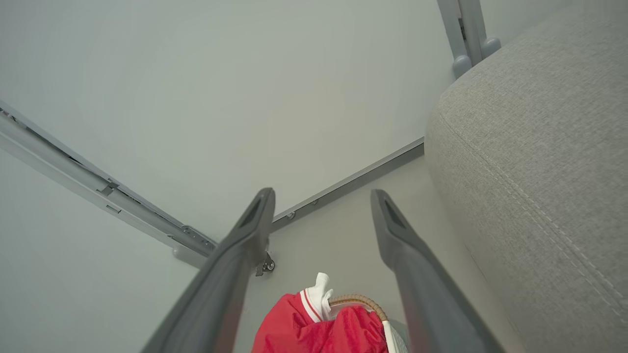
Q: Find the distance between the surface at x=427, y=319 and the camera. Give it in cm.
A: 6 cm.
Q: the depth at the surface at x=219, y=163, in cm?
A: 69 cm.
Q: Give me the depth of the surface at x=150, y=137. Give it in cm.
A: 62 cm.
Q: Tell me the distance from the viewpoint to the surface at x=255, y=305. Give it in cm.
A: 73 cm.
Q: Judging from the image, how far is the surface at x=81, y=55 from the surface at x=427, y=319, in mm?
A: 733 mm.
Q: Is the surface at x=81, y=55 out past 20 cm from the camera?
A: Yes.
